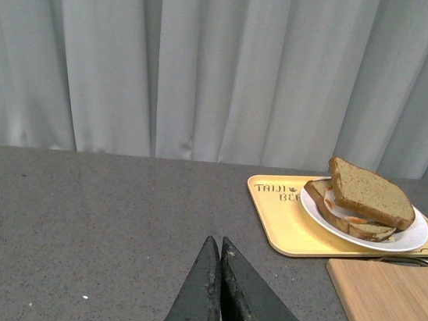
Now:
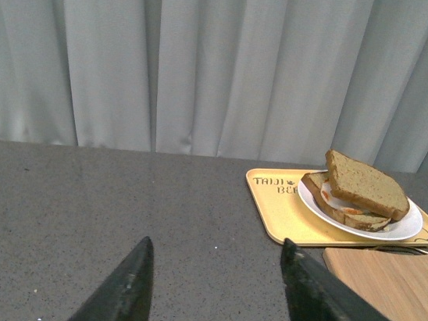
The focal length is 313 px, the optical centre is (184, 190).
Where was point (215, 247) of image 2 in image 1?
hidden
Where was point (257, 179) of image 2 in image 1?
[258, 186]
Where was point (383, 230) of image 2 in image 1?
[388, 240]
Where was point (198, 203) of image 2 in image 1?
[199, 211]
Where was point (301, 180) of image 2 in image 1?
[304, 187]
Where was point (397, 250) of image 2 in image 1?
[402, 261]
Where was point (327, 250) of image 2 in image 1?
[331, 261]
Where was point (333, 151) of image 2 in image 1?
[337, 159]
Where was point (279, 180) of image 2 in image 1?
[282, 186]
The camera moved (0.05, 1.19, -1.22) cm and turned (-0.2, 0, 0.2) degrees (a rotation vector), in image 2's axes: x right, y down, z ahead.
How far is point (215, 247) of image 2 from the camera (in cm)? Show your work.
Same point in image 1: hidden, so can't triangulate
Depth by eye ~ 47.6 cm
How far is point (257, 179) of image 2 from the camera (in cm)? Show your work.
Same point in image 1: (258, 186)
Lens distortion: small
With the camera's turn undone = (258, 186) rotated by (0.2, 0, -0.2) degrees = (258, 185)
Parallax in y = 185 - 179 = 6 px, too small to triangulate
Depth by eye ~ 66.0 cm
